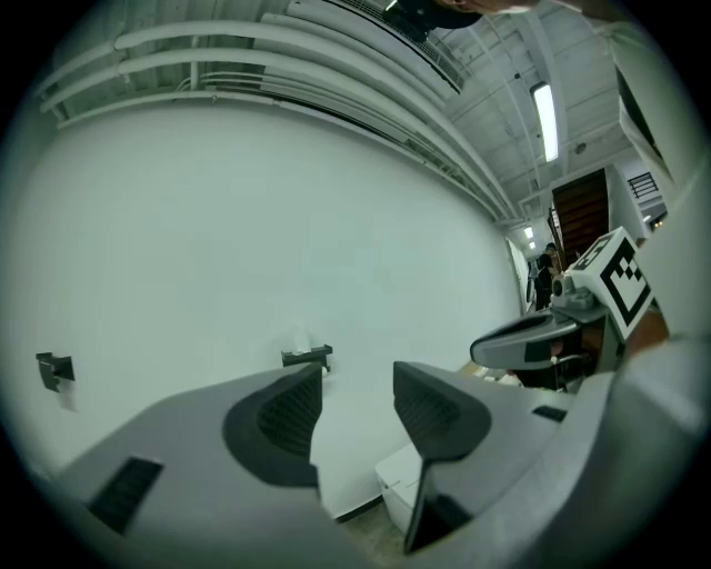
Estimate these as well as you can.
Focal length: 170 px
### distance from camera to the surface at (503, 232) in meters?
3.113

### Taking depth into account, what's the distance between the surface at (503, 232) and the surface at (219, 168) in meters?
4.874

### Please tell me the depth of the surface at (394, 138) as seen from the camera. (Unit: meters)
1.129

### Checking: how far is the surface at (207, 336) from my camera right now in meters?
0.422

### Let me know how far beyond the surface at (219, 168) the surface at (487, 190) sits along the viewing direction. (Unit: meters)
1.184

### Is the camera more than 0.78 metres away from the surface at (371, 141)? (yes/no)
Yes.

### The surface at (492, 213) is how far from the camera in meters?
2.275

